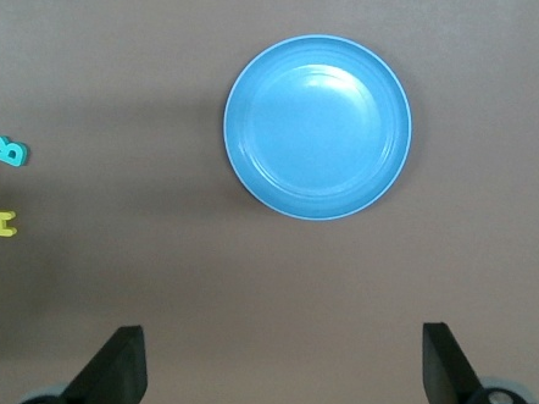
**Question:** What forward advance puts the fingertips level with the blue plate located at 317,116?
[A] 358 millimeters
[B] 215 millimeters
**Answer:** A

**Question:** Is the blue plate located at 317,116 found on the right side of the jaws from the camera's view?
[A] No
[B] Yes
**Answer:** B

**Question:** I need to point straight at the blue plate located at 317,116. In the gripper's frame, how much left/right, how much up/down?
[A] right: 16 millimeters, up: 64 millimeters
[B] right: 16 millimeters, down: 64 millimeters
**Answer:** A

